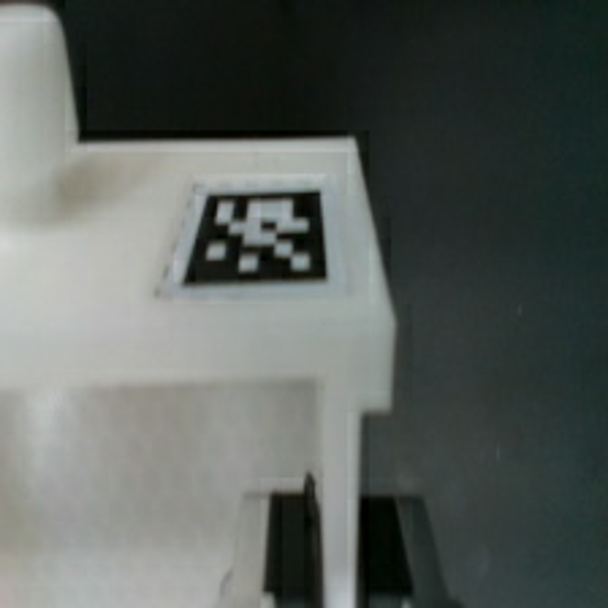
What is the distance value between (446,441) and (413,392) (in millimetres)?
15

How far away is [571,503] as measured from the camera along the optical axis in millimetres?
140

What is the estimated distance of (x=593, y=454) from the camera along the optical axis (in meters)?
0.14

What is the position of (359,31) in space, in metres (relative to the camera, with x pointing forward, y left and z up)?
(0.105, -0.013, 0.037)

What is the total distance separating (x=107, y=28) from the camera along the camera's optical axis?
0.10 m

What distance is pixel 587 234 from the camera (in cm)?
11.9

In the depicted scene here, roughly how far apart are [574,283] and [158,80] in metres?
0.12

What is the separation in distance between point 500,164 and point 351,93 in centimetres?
4.1

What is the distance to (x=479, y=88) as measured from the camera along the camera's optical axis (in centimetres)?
10.9

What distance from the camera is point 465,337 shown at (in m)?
0.12

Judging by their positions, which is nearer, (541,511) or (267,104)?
(267,104)

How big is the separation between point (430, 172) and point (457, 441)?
0.163 feet

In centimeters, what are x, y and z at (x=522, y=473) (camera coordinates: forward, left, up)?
(13.7, -6.8, -3.1)

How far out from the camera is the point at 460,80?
0.357 ft

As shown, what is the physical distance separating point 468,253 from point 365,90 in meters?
0.04

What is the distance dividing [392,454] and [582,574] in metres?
0.07

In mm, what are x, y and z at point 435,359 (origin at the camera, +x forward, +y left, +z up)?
(126, -38, -10)

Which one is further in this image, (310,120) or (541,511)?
(541,511)

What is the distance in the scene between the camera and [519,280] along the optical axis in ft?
0.40

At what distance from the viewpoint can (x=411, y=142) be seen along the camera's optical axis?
0.367ft

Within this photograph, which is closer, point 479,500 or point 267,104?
point 267,104
